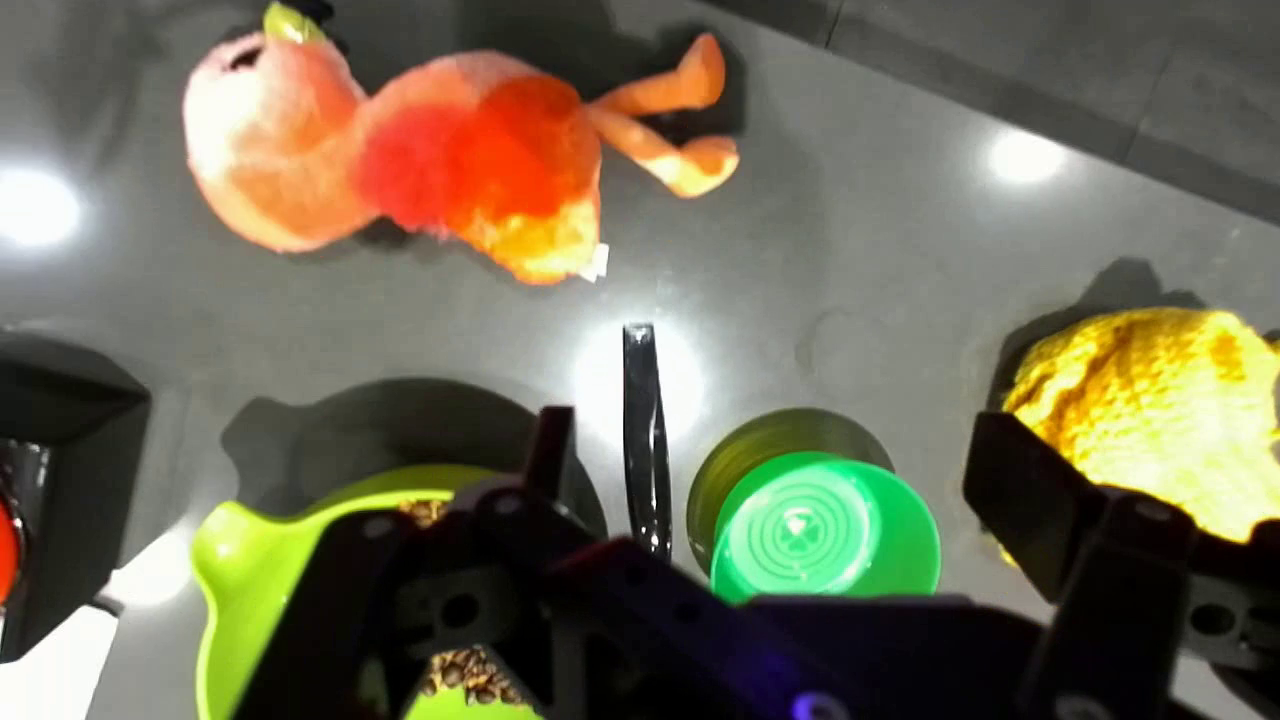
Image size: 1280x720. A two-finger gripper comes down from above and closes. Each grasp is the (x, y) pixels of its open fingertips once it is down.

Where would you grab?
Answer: [[695, 469], [803, 485]]

